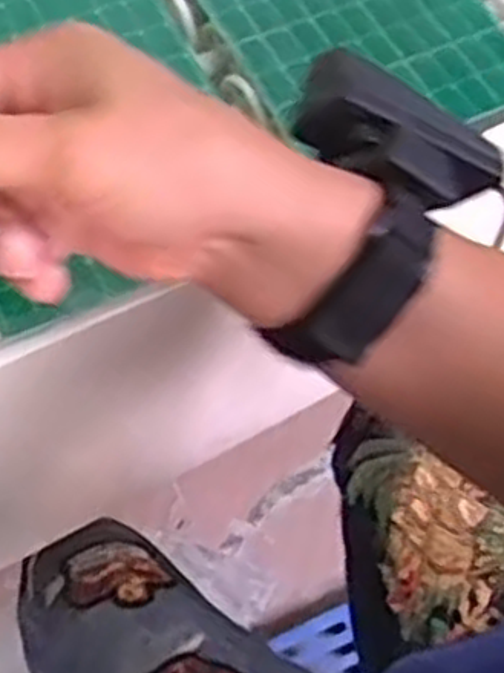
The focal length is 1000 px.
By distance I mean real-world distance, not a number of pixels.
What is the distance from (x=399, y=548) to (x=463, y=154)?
44.0cm

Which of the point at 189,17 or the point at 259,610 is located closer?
the point at 189,17

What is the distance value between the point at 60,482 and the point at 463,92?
0.394 m

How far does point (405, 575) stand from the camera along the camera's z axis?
696 mm

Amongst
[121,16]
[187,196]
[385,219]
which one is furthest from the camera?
[121,16]

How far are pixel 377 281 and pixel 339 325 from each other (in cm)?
1.8

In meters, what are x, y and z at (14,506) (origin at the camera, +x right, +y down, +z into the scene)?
(-0.164, 0.116, 0.704)

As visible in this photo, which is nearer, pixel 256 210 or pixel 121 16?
pixel 256 210

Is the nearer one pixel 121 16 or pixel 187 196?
pixel 187 196

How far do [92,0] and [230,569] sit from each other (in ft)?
3.193

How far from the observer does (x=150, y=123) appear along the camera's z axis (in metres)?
0.261

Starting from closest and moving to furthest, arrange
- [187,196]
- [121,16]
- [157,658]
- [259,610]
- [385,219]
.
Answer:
[187,196] → [385,219] → [121,16] → [157,658] → [259,610]

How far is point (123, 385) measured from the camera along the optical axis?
0.684 m

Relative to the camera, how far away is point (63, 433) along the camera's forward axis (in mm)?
690

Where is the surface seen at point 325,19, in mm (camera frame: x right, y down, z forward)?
(39, -166, 509)

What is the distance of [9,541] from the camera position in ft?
2.353

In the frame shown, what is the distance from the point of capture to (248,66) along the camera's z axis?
1.622ft

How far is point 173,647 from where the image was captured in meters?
0.658

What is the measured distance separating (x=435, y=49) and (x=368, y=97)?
216 millimetres

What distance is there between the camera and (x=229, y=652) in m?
0.657

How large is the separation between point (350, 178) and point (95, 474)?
1.556ft

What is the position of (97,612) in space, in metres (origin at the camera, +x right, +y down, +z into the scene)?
(-0.103, 0.179, 0.689)

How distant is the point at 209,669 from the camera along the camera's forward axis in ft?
2.083
